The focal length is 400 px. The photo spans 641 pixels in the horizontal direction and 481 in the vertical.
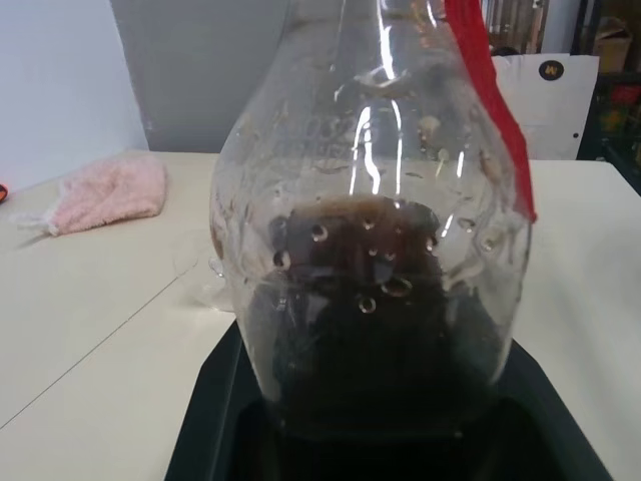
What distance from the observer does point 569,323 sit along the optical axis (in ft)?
0.792

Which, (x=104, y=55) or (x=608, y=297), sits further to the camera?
(x=104, y=55)

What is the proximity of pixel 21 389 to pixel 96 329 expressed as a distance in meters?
0.056

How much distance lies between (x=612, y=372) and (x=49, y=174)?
74.0 cm

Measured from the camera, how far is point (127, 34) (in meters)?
0.708

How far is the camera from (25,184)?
586mm

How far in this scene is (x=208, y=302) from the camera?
0.961ft

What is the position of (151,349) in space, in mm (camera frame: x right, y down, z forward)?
(-109, 69, 255)

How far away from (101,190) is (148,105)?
35.5cm

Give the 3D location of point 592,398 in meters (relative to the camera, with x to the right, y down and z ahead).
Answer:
(0.135, 0.077, 0.194)

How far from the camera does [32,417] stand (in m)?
0.214

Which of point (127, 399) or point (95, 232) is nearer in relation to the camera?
point (127, 399)

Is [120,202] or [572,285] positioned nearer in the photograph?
[572,285]

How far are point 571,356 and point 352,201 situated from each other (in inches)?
7.74

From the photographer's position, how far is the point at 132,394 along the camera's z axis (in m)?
0.223

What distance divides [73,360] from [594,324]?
328 millimetres

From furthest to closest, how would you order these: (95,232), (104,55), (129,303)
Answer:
(104,55) → (95,232) → (129,303)

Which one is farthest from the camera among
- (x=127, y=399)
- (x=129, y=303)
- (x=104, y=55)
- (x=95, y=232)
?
(x=104, y=55)

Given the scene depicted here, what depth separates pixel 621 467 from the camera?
0.163 metres

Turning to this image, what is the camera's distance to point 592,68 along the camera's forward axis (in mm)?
880

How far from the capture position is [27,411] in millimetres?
218

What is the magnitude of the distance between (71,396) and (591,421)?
0.895ft

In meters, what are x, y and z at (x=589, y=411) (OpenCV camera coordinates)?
(0.130, 0.081, 0.188)
